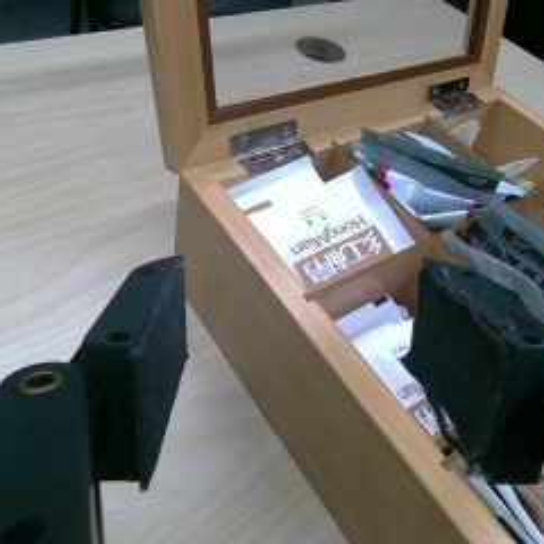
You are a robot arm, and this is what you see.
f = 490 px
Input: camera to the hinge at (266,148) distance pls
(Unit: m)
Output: It's about 0.231 metres away.
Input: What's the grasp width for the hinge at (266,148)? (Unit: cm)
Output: Around 1.9 centimetres, I'd say.
